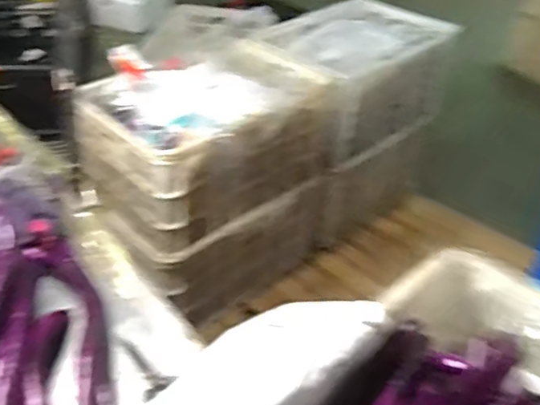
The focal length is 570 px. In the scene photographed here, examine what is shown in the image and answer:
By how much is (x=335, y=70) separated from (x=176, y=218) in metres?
0.736

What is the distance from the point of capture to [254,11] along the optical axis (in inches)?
90.83

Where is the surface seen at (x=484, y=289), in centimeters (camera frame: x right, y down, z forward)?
(27.7, 11.0, 80.1)

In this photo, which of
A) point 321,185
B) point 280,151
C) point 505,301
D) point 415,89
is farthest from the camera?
point 415,89

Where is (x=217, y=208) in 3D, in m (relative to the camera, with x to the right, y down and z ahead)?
(-0.135, 0.011, 1.409)

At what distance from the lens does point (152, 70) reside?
1.424 metres

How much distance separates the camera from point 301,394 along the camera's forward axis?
61.3cm

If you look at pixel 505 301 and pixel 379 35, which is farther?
pixel 379 35

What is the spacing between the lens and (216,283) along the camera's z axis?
5.170ft

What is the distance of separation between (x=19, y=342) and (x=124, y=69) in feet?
2.929

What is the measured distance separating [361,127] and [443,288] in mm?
1000

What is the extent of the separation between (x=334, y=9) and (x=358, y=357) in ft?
5.169

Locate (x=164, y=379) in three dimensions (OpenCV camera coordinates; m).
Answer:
(-0.132, 0.216, 0.712)

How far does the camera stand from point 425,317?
838 mm

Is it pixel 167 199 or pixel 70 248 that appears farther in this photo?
pixel 167 199

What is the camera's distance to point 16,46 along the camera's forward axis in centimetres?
187.0

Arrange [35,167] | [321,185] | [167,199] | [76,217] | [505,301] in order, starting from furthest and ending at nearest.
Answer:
[321,185]
[167,199]
[35,167]
[76,217]
[505,301]

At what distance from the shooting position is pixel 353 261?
170.9cm

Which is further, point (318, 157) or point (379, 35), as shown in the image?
point (379, 35)

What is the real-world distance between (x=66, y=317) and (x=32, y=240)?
138 millimetres

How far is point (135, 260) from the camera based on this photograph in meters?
1.364

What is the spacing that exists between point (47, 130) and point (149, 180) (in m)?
0.346

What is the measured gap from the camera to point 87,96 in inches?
54.54
